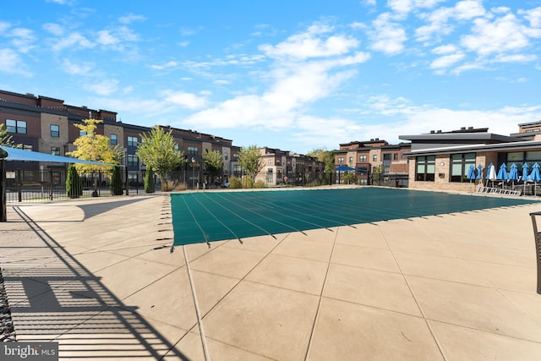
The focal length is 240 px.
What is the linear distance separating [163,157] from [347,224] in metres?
24.3

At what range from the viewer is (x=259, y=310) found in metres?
2.83

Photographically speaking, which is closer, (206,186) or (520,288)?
(520,288)

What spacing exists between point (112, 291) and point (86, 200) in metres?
15.1

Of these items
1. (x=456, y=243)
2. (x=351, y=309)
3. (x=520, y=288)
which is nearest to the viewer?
(x=351, y=309)

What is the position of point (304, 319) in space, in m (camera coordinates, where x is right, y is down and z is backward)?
(0.38, 1.56, -2.67)

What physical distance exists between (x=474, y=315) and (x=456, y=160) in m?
26.2

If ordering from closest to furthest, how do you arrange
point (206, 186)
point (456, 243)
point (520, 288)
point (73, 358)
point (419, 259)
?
point (73, 358) < point (520, 288) < point (419, 259) < point (456, 243) < point (206, 186)

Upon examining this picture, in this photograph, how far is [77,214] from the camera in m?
9.78

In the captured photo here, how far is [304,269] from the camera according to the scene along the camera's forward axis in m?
4.04

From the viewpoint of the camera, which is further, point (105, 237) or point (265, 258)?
point (105, 237)

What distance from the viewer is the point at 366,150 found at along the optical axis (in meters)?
58.0

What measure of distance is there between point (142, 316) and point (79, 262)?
8.78 ft

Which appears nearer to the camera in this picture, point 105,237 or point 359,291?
point 359,291

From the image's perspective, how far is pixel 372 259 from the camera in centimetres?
453

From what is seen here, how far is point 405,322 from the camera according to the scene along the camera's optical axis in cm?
261

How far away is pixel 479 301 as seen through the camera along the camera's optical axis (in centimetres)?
305

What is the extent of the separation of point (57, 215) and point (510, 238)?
1509 centimetres

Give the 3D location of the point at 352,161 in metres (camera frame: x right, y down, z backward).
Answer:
(20.89, -4.98, -60.81)

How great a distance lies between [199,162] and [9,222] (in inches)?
1570

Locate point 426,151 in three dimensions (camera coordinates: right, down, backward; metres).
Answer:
(16.75, -3.09, -25.50)

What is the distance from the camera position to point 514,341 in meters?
2.33

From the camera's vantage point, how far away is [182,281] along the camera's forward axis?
360 cm
